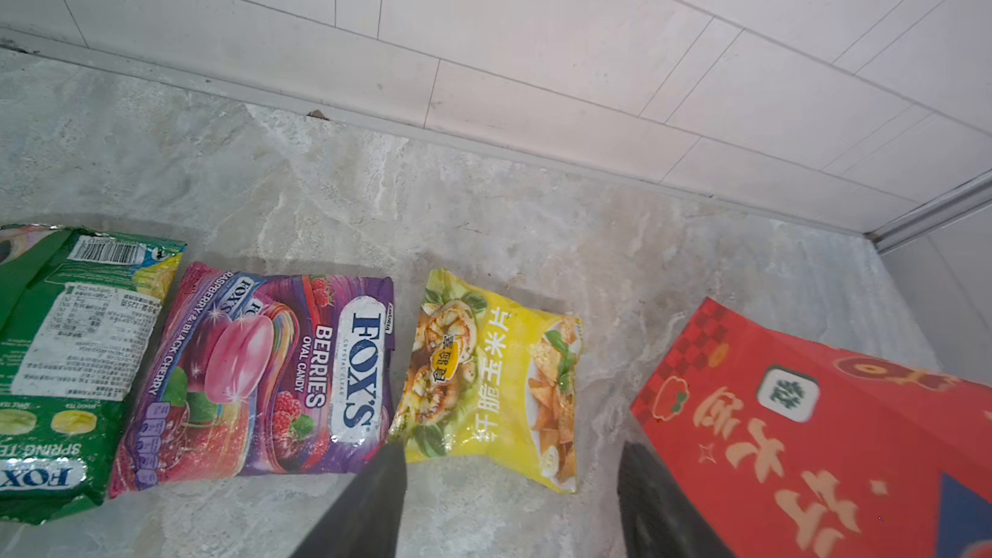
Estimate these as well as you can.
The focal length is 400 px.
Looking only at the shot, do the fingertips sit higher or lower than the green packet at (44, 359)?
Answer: lower
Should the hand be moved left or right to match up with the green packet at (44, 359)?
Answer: left
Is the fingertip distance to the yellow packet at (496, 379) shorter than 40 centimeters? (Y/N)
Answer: Y
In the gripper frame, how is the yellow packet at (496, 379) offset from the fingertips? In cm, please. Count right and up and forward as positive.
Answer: (-0.9, -14.0, 16.2)
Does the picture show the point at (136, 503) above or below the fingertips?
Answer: below
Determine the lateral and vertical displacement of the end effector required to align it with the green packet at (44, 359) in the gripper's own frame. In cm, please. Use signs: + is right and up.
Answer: (-25.9, -7.3)
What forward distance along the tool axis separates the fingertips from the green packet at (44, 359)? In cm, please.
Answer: 11.3
